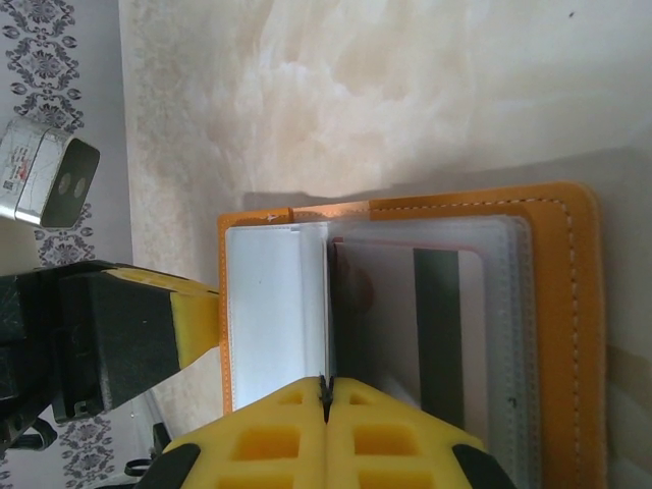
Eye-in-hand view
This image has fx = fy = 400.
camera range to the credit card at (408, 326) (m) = 0.097
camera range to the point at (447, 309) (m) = 0.086
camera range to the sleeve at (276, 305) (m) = 0.143
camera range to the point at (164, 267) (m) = 0.357
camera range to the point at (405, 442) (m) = 0.070
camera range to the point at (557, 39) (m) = 0.074
